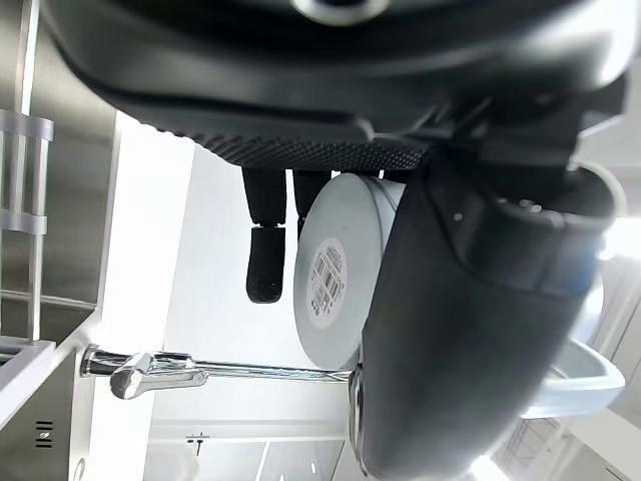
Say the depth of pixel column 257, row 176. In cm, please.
Approximately 13.0 cm.
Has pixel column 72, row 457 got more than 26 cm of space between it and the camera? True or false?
True.
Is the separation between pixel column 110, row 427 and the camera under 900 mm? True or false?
True.
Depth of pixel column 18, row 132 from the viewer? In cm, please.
About 23.2 cm.
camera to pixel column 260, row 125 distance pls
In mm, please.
Maybe 54 mm.
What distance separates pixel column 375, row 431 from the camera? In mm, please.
Close to 67 mm.
